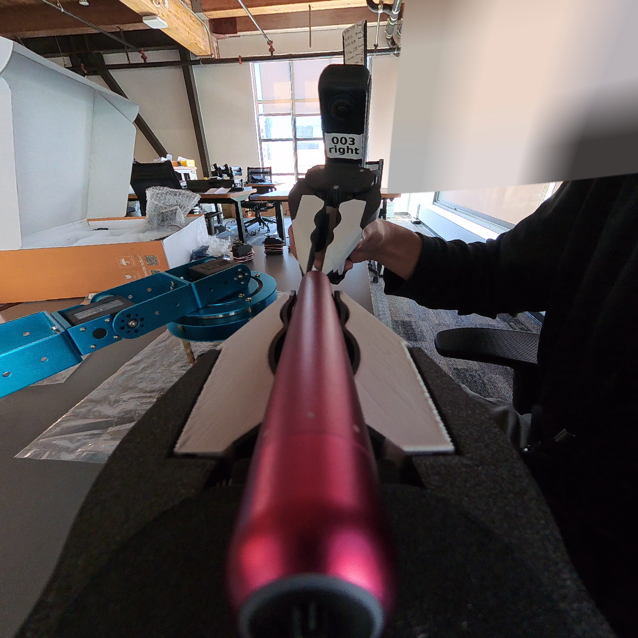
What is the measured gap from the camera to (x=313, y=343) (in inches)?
3.15

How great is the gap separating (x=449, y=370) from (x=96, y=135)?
1580mm

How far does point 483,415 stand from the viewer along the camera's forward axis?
71 millimetres

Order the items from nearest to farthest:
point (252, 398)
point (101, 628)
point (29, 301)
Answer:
point (101, 628) → point (252, 398) → point (29, 301)

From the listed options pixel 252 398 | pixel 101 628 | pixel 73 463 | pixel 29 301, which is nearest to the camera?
pixel 101 628

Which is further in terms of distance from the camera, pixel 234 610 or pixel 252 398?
pixel 252 398

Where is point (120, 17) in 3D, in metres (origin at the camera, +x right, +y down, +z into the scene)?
(-3.042, -4.626, 4.102)

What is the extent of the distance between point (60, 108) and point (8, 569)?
0.709 meters

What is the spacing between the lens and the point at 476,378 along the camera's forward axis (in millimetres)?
1356

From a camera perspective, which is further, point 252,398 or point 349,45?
point 349,45

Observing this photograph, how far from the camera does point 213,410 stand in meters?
0.072

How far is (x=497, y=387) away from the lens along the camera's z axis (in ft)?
4.267

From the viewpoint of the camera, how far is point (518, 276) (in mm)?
334

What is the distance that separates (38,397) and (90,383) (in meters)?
0.041

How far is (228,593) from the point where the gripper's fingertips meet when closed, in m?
0.126

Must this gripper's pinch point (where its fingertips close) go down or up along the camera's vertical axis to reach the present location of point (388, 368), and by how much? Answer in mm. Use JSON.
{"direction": "down", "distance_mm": 30}

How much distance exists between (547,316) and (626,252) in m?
0.095

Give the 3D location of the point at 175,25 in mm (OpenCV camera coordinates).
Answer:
(-2085, -4254, 3883)

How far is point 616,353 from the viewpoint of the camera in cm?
21.4

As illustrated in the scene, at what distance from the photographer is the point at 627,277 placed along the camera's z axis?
8.22 inches

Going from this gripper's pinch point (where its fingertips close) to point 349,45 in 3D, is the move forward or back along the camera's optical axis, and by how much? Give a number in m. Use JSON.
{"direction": "forward", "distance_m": 1.975}

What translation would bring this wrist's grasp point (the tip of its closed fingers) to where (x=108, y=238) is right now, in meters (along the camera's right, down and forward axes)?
(-0.437, -0.153, 0.403)

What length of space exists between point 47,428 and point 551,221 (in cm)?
53.9

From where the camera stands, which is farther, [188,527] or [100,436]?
[100,436]

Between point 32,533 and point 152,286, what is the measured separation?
18.9 cm

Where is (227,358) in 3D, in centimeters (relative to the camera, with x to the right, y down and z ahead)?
(-3.0, 1.3, 8.9)

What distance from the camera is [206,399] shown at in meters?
0.075
